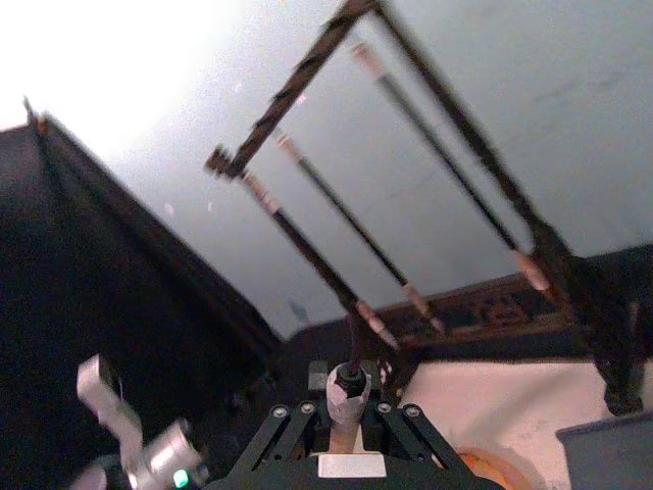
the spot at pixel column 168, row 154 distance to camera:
0.858 m
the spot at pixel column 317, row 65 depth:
0.304 m
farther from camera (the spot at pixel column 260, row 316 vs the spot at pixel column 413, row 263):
The spot at pixel column 260, row 316
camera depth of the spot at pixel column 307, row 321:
0.994 m
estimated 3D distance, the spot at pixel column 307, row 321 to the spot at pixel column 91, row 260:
0.568 m
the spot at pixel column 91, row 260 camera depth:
1.010 m
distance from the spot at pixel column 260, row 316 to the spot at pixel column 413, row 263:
0.641 m
